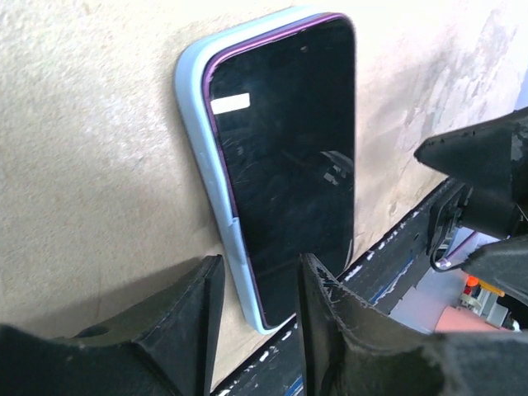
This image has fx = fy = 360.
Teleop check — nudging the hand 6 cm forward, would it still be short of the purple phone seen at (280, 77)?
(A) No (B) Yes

(A) No

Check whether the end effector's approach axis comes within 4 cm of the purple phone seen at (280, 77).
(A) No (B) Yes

(A) No

